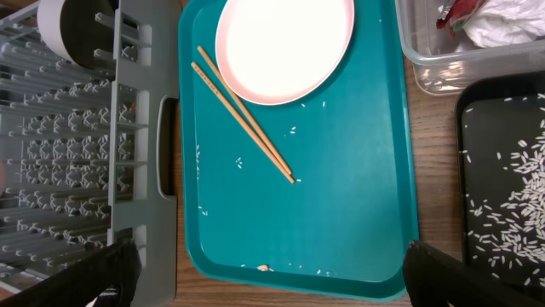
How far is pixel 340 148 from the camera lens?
0.316m

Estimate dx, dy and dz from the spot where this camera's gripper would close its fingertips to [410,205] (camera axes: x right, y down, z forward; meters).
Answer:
(0.140, 0.017, 0.178)

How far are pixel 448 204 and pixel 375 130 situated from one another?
100mm

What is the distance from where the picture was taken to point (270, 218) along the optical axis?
0.353m

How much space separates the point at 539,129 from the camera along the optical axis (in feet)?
0.779

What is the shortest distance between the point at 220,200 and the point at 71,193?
324mm

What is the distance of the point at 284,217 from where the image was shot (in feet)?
1.129

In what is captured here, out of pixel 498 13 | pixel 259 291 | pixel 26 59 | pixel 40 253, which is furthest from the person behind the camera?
pixel 26 59

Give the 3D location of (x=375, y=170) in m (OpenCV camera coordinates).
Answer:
(0.113, 0.020, 0.298)

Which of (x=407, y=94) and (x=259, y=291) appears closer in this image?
(x=407, y=94)

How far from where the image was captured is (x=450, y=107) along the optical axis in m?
0.271

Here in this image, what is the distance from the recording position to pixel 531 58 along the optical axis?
19.0cm

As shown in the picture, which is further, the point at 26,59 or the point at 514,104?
the point at 26,59

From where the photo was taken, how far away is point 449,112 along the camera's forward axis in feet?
0.891

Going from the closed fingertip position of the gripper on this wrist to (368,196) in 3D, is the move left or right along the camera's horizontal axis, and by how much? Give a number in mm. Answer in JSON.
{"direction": "right", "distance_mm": 107}

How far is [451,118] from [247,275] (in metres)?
0.299

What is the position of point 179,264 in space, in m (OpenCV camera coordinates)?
(-0.141, 0.174, 0.427)

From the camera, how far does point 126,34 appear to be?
1.208ft

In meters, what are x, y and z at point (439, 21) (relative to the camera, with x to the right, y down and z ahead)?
(0.133, -0.102, 0.214)

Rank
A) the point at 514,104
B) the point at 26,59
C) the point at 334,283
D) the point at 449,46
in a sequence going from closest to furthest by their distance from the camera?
1. the point at 514,104
2. the point at 449,46
3. the point at 334,283
4. the point at 26,59

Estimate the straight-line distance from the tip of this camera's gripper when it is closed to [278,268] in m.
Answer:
0.274

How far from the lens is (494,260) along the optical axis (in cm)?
24.6

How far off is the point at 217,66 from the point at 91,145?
305mm

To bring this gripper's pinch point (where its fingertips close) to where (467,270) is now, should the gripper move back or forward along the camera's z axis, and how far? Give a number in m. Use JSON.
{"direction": "back", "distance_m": 0.026}

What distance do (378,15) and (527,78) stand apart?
0.495ft

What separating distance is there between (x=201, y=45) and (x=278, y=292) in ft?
1.198
